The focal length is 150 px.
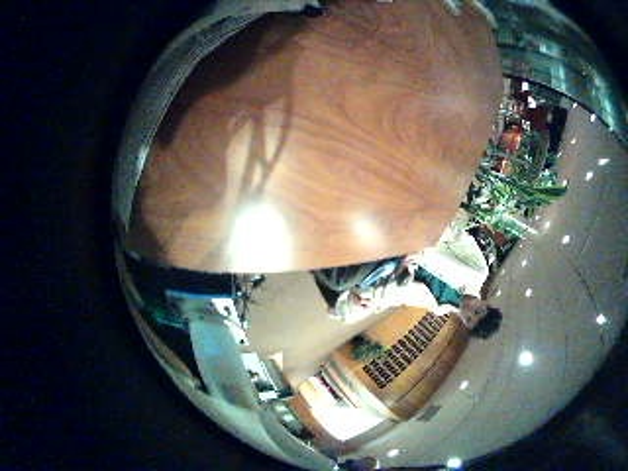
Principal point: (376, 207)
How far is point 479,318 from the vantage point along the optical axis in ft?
1.667

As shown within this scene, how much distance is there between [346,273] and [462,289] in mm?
627

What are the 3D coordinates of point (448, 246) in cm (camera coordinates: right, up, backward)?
(41.0, -22.3, -77.5)

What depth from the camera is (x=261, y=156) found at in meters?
0.074

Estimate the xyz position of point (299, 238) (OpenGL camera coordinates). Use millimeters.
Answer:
(-68, -27, -118)

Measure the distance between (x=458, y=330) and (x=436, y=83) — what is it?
21.290ft

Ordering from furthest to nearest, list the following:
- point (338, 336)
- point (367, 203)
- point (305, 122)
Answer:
point (338, 336), point (367, 203), point (305, 122)

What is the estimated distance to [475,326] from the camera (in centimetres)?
49.3

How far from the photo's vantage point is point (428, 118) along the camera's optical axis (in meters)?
0.151

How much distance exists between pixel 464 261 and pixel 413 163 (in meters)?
0.762

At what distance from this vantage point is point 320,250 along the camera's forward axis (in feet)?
0.461

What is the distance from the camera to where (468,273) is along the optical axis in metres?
0.641

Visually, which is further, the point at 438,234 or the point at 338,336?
the point at 338,336

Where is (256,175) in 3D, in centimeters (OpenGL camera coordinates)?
(-7.7, 2.0, -7.6)

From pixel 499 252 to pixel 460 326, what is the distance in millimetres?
3403

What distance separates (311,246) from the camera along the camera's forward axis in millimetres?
130

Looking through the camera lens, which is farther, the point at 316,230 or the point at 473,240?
the point at 473,240

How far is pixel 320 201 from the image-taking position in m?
0.117

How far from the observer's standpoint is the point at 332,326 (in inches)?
81.51

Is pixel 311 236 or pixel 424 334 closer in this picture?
pixel 311 236

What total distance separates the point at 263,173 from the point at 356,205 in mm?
86

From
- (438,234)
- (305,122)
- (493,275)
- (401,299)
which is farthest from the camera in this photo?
(493,275)

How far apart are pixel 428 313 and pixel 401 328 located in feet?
4.201
